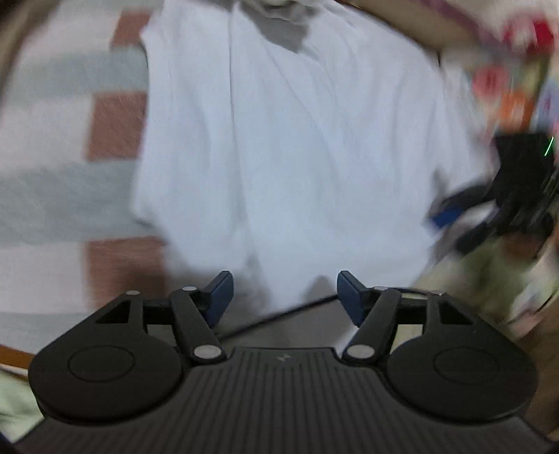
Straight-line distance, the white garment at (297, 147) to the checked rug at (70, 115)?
21 cm.
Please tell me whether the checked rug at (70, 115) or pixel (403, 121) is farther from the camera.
Pixel (403, 121).
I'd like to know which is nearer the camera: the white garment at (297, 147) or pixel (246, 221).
Pixel (246, 221).
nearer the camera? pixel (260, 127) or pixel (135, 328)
Pixel (135, 328).
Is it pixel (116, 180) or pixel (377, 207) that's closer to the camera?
Pixel (116, 180).
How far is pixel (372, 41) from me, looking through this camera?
36 cm.
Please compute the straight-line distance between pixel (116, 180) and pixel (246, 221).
11 cm.
